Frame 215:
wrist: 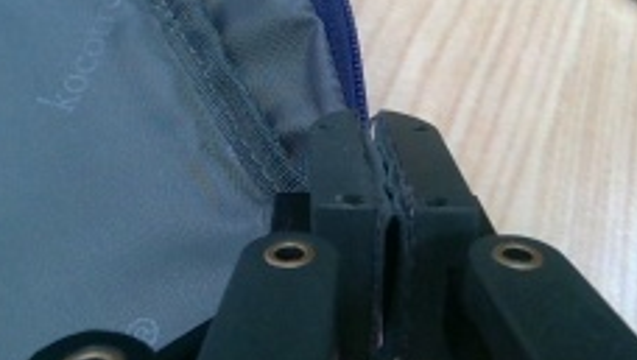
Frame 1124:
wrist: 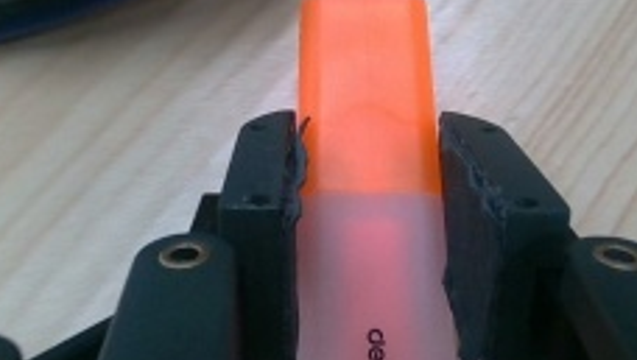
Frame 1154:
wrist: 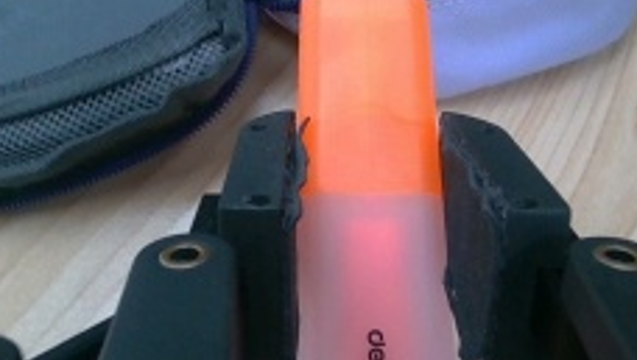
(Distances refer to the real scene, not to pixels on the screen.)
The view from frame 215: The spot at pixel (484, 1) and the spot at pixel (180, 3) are 87mm apart.
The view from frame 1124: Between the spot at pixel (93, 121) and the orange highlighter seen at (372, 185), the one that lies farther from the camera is the spot at pixel (93, 121).
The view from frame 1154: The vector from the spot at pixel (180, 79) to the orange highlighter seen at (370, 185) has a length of 76mm.
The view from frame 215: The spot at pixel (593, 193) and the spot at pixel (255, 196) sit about 86mm from each other.
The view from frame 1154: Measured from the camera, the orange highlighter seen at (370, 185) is 95mm away.
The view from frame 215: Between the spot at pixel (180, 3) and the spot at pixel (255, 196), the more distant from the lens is the spot at pixel (180, 3).
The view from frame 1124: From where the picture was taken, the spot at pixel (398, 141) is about 96mm away.
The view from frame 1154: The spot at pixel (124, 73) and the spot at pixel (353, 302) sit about 96mm from each other.
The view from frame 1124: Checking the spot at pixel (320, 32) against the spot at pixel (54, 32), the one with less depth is the spot at pixel (320, 32).
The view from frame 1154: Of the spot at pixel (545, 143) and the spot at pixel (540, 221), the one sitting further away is the spot at pixel (545, 143).
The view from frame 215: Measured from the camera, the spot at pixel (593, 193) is 152mm away.
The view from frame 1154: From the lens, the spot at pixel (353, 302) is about 91mm away.
